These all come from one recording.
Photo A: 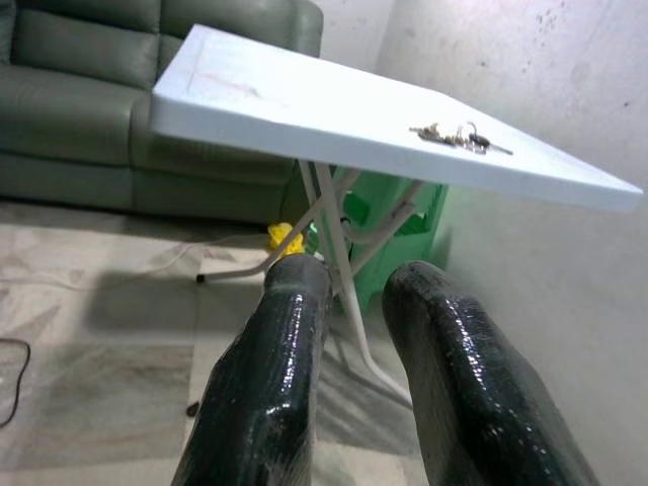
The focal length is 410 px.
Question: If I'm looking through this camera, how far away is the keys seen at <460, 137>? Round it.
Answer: 64 cm

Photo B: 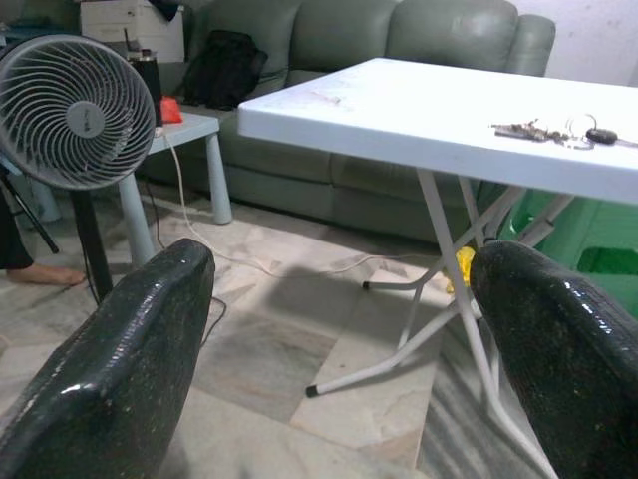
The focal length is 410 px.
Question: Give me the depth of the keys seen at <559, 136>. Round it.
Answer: 51 cm

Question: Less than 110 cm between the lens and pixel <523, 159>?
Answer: yes

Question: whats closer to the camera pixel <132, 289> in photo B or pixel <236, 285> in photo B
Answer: pixel <132, 289> in photo B

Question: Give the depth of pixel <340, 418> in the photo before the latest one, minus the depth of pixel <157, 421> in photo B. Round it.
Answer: 92 cm

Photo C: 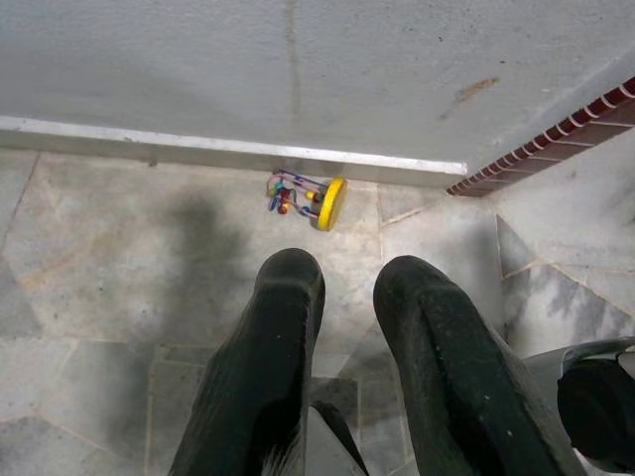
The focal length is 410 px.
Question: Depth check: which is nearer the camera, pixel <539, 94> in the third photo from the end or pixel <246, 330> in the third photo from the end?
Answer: pixel <246, 330> in the third photo from the end

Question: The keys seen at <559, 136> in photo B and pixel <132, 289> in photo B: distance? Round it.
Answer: 57 cm

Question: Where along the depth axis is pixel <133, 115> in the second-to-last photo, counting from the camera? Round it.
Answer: 76 cm

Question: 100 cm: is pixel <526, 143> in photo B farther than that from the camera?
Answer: no

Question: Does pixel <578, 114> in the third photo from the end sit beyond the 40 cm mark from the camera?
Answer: yes

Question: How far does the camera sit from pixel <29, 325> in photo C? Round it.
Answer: 61 cm

